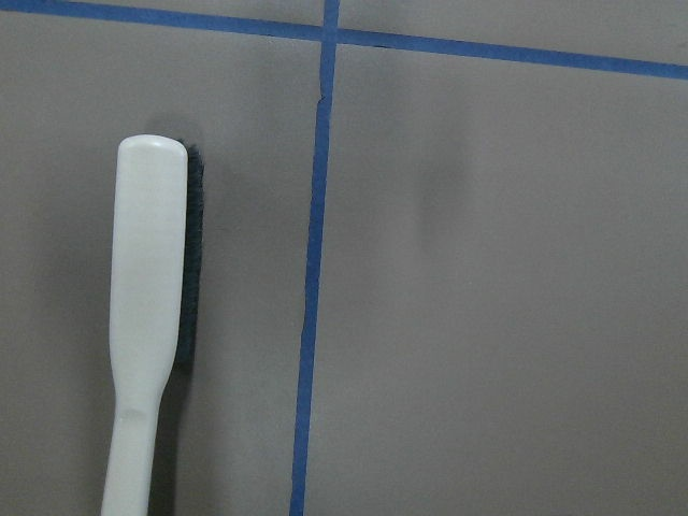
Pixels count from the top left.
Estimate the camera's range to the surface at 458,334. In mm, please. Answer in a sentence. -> The z-distance from the camera to the surface at 458,334 is 358 mm.
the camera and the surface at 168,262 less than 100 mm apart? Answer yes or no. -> no
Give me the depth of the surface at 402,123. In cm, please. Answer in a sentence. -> Measured from the camera, the surface at 402,123 is 34.8 cm away.
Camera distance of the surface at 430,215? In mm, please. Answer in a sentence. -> In camera coordinates, the surface at 430,215 has a depth of 352 mm.
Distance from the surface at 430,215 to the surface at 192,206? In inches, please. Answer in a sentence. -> The estimated distance from the surface at 430,215 to the surface at 192,206 is 6.5 in.
